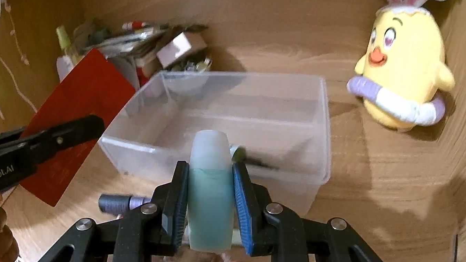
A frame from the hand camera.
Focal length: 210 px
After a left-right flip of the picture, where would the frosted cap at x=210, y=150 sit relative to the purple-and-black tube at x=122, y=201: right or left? left
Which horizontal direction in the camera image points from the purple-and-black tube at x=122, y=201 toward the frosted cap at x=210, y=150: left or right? right
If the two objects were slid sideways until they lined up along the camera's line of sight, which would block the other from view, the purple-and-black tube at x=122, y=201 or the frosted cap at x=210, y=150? the frosted cap
